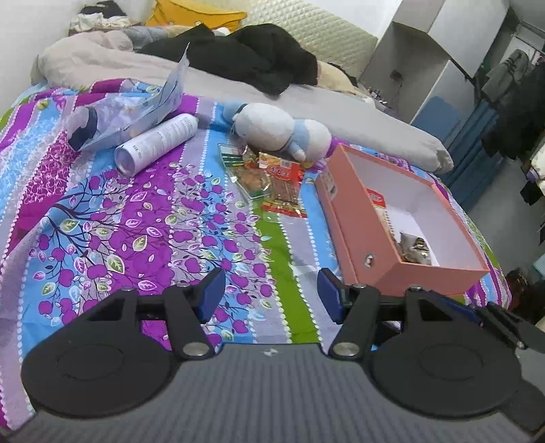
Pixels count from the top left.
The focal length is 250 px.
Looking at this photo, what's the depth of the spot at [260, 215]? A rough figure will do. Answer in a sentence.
The depth is 45cm.

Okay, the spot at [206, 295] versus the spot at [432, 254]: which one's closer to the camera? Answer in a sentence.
It looks like the spot at [206, 295] is nearer.

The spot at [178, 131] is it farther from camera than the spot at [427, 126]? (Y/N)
N.

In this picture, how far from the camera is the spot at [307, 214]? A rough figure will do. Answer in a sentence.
The spot at [307, 214] sits about 49cm away.

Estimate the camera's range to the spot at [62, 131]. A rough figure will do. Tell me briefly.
Around 38cm.

